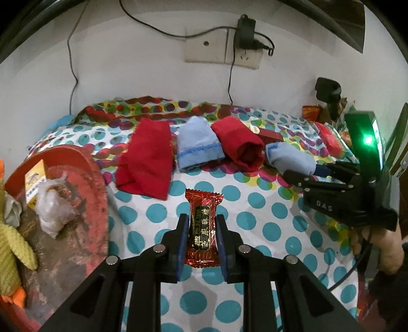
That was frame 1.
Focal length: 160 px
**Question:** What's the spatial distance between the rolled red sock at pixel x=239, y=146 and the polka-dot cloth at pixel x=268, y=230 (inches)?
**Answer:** 4.2

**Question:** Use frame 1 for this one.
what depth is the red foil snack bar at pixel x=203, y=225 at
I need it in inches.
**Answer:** 4.1

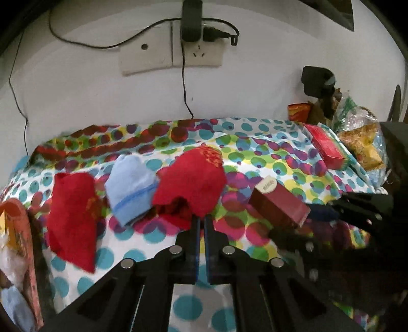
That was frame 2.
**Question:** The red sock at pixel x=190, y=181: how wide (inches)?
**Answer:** 2.3

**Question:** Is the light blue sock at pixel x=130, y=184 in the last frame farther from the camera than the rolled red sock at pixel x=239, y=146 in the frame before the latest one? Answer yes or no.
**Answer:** no

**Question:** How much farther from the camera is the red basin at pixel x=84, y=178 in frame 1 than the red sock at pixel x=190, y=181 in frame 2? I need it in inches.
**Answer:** 2.0

